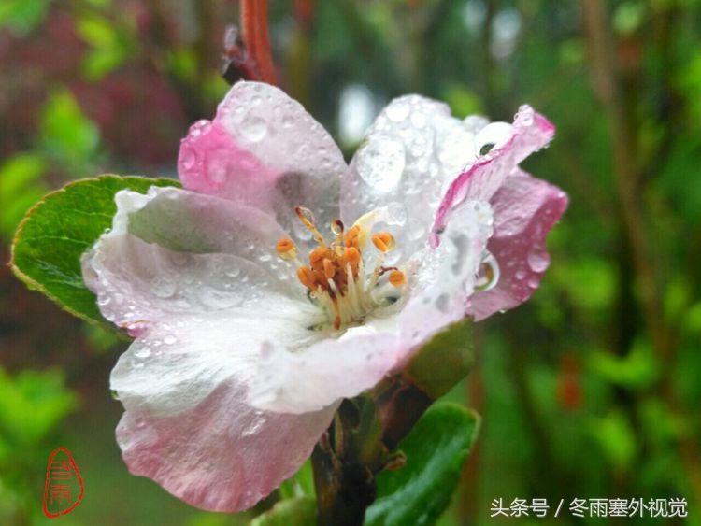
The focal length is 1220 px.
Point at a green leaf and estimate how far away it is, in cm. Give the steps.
Pixel: (70, 238)
Edges: (38, 289), (107, 175)
Span in pixels = √((107 - 38)² + (289 - 175)²) = 133 px
Real span ≈ 1.2 cm
Depth = focal length × real span / span in pixels = 1220 × 1.2 / 133 = 11.0 cm
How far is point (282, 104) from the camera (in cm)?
10.3
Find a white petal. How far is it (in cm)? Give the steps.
Pixel: (188, 259)
Edges: (83, 257), (291, 270)
Span in pixels = √((291 - 83)² + (270 - 257)²) = 208 px
Real span ≈ 1.8 cm
Depth = focal length × real span / span in pixels = 1220 × 1.8 / 208 = 10.6 cm
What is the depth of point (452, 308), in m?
0.089
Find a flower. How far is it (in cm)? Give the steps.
Pixel: (303, 277)
Edges: (123, 400), (538, 116)
Span in pixels = √((538 - 123)² + (400 - 116)²) = 503 px
Real span ≈ 4.3 cm
Depth = focal length × real span / span in pixels = 1220 × 4.3 / 503 = 10.4 cm
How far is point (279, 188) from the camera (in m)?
0.111
